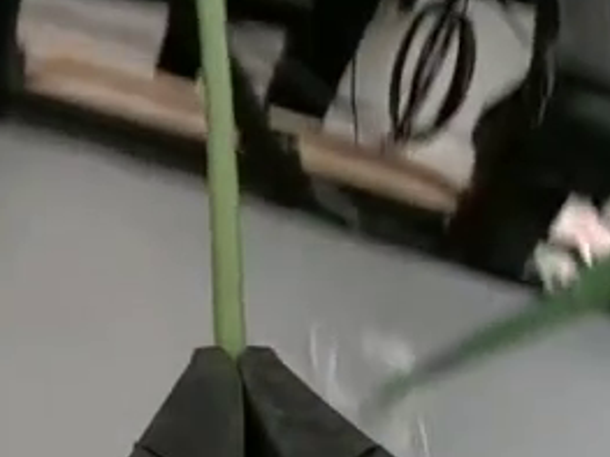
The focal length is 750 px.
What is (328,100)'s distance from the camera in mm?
811

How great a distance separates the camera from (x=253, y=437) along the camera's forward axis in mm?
81

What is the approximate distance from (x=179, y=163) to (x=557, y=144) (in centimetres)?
22.9

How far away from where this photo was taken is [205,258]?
0.432 meters

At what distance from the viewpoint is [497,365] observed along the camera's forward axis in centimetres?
45.7

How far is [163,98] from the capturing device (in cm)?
54.2

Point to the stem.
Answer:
[214,184]

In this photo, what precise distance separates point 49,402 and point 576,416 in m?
0.295

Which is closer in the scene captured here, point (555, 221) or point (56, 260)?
point (56, 260)

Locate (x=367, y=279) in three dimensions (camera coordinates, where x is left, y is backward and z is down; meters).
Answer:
(-0.036, -0.472, 0.031)

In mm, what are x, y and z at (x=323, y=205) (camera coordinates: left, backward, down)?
(-10, -499, -15)

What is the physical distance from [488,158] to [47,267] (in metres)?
0.289

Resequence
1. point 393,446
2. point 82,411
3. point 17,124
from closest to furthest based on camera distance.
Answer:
point 82,411, point 393,446, point 17,124

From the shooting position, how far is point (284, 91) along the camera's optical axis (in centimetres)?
81.2

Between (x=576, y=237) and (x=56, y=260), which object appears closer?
(x=56, y=260)

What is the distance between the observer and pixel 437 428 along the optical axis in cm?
39.9

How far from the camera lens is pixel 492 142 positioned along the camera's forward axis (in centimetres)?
50.8

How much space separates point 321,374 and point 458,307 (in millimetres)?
126
